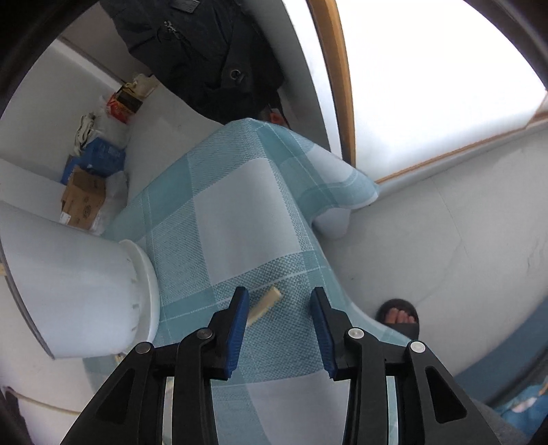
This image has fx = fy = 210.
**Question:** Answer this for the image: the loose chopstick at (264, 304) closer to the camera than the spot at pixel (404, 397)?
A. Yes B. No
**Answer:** B

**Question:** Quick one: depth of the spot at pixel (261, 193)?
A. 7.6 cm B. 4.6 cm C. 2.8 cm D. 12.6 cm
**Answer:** D

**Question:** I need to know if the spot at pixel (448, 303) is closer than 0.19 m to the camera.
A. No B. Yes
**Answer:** A

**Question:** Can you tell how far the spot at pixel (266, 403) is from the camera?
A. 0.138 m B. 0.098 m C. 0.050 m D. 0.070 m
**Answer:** B

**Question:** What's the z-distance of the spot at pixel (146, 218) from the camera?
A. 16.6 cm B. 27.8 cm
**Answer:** A

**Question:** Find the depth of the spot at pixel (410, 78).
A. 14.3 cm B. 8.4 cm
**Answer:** A

